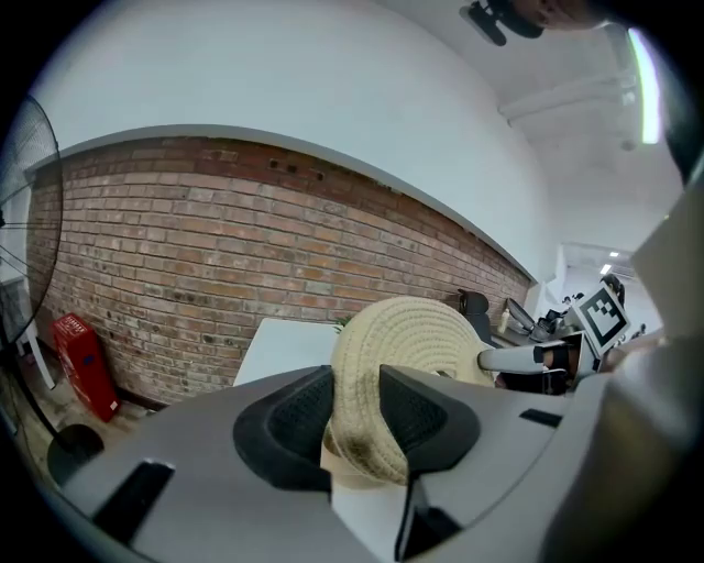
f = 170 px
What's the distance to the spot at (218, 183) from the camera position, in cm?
It's roughly 48.3 cm from the lens.

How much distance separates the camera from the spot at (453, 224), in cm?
Maybe 93.5 cm.

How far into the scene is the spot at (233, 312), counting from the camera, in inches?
The depth is 23.8 in.

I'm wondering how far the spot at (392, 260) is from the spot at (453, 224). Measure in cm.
Roughly 52.1 cm.

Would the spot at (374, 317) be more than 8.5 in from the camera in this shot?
No.

